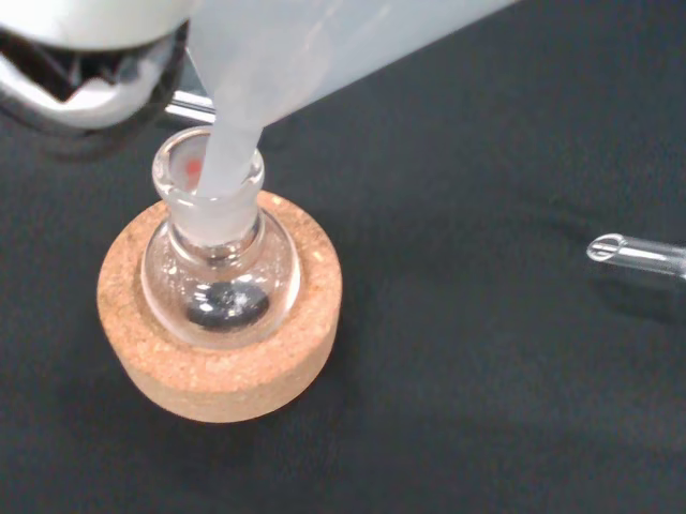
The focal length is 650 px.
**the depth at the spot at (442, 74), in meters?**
That's 0.339 meters.

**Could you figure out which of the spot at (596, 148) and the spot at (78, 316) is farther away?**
The spot at (596, 148) lies farther out.

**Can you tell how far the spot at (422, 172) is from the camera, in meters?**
Its depth is about 0.309 meters.

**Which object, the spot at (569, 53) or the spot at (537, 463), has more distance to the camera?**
The spot at (569, 53) is the farther one.

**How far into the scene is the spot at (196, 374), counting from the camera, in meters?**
Estimated at 0.231 meters.

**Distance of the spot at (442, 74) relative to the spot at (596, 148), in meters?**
I'd say 0.085 meters.

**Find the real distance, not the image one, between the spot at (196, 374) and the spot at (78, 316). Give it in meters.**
0.071 meters or so.

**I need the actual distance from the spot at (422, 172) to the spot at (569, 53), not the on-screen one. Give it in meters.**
It's about 0.115 meters.

